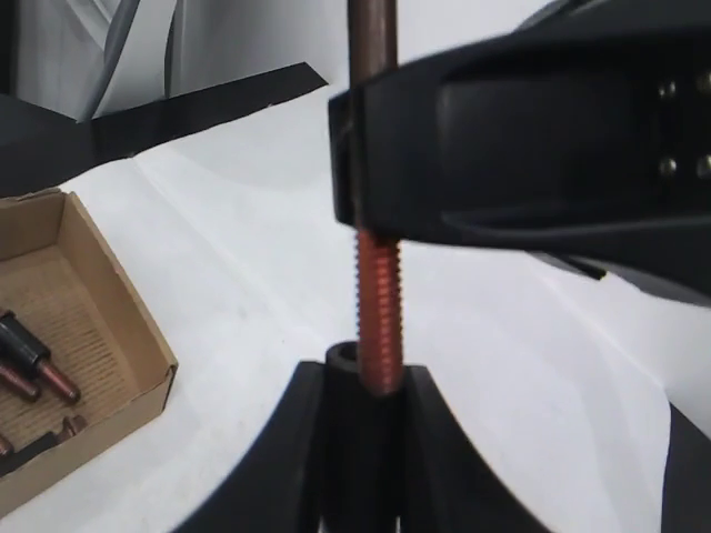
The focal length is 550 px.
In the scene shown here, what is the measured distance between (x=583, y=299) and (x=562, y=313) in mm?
26

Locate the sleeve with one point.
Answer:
(358, 432)

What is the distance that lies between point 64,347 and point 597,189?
0.344 m

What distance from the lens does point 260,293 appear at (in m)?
0.438

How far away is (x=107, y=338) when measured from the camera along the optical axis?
1.190ft

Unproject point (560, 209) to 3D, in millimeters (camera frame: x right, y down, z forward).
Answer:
(39, -6, 106)

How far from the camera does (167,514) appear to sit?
31.1 cm

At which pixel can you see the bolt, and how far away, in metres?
(378, 321), 0.103 metres

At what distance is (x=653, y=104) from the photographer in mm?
104

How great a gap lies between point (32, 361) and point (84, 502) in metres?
0.085

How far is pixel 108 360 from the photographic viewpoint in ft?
1.162

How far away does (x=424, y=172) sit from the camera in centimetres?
9.8

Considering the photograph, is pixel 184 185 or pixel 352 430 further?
pixel 184 185

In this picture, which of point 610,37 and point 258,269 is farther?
point 258,269

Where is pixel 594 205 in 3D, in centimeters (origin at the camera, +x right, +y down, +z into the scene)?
(4.6, -0.7, 10.7)

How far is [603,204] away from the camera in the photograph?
0.107m

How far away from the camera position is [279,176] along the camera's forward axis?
529 millimetres

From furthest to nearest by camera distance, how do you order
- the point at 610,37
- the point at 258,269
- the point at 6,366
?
the point at 258,269 → the point at 6,366 → the point at 610,37
